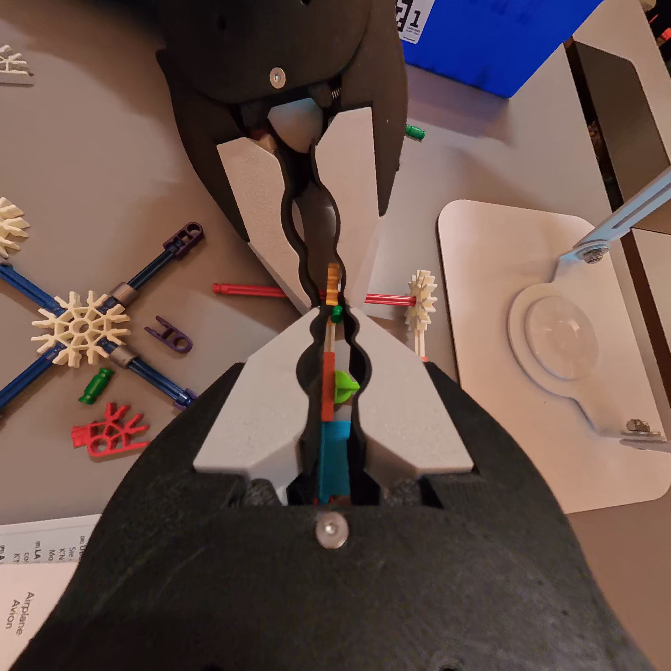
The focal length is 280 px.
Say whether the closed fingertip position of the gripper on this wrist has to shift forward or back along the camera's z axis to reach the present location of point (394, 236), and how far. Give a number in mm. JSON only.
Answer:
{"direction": "forward", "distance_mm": 53}

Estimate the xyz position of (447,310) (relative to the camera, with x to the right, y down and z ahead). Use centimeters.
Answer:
(7.9, -1.8, 20.0)

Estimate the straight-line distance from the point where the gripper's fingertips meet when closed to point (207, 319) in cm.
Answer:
7.4

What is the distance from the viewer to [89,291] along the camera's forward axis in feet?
0.491

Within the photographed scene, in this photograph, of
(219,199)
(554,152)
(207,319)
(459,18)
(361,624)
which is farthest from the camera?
(554,152)

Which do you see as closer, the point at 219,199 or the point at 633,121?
the point at 219,199

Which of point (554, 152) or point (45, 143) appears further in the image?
point (554, 152)

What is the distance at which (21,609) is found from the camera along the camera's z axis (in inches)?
3.98

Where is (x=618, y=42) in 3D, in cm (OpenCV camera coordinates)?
(36.0, -37.4, 35.9)

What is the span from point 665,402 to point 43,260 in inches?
17.16

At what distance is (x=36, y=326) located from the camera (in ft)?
0.438

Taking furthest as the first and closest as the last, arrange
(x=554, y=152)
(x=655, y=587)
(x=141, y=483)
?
(x=554, y=152), (x=655, y=587), (x=141, y=483)

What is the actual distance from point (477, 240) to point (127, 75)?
0.269 m

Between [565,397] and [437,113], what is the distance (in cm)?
25.6

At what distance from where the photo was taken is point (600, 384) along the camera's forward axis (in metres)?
0.207

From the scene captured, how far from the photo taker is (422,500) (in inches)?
2.37

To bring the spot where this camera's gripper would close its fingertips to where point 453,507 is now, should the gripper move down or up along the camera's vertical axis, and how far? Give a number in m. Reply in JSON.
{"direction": "down", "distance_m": 0.049}

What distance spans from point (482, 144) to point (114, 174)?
0.286m

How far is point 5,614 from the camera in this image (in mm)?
100

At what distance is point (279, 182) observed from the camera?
0.124 meters

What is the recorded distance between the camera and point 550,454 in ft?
0.612

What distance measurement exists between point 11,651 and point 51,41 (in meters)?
0.316

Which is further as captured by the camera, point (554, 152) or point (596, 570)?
point (554, 152)

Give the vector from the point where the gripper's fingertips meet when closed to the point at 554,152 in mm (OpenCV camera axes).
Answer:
(212, -163, 120)

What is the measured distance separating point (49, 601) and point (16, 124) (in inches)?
9.43

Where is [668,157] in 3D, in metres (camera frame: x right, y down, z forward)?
(0.377, -0.201, 0.319)

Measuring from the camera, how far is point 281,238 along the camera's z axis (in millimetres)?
136
